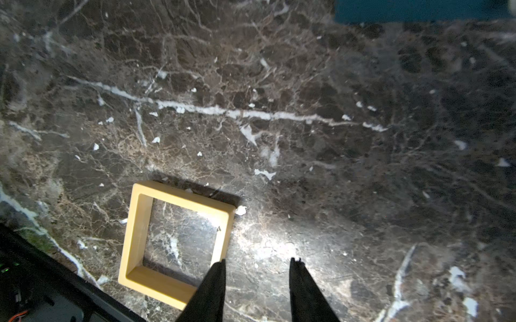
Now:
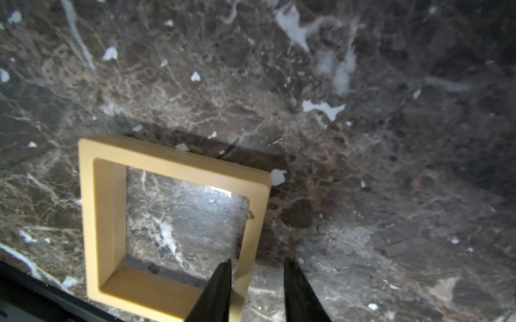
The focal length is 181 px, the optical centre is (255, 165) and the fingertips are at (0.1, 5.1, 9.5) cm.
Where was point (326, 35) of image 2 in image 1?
[265, 139]
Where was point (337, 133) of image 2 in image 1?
[273, 187]
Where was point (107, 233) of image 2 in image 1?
[136, 241]
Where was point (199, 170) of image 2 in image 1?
[197, 204]
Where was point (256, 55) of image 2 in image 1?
[231, 145]
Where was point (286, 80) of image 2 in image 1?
[245, 158]
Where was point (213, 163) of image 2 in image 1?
[206, 200]
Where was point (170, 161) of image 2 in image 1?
[181, 198]
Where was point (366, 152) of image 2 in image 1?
[289, 198]
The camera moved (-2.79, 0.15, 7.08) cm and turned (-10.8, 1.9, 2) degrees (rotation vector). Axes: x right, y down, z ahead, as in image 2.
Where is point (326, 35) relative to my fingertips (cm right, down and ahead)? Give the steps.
Match in image 1: (265, 139)
Lens distortion: small
Without the rotation = (265, 139) rotated by (10.8, -1.9, -2) degrees = (258, 103)
Disparity in x = 258 - 326 = -68 px
Pixels from centre = 258 - 255 = 3 px
Depth = (focal length * move right - pixels from centre * move ahead) / disparity = (181 * (-2.79) - 3 * 7.08) / (-68) = (-504.99 - 21.24) / (-68) = -526.23 / (-68) = 7.7 cm
Right of the camera ≈ 3.1 cm
Down from the camera ≈ -5.2 cm
From the fingertips = (right, down, depth) - fingertips = (3.1, -5.2, 7.7) - (0.1, 5.1, 9.5) = (3.0, -10.3, -1.8) cm
Between the fingers? no
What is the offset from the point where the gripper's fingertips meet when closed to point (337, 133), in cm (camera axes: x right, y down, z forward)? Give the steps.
Match in image 1: (273, 187)
Lens distortion: small
Without the rotation = (273, 187) rotated by (10.8, -1.9, -2) degrees = (267, 152)
Disparity in x = 267 - 337 = -70 px
Pixels from centre = 267 - 255 = 12 px
Depth = (focal length * move right - pixels from centre * move ahead) / disparity = (181 * (-2.79) - 12 * 7.08) / (-70) = (-504.99 - 84.96) / (-70) = -589.95 / (-70) = 8.4 cm
Right of the camera = (x - centre x) * depth / focal length = (337 - 255) * 8.4 / 181 = 3.8 cm
Down from the camera = (y - centre y) * depth / focal length = (133 - 165) * 8.4 / 181 = -1.5 cm
From the fingertips = (right, down, depth) - fingertips = (3.8, -1.5, 8.4) - (0.1, 5.1, 9.5) = (3.7, -6.6, -1.1) cm
Between the fingers? no
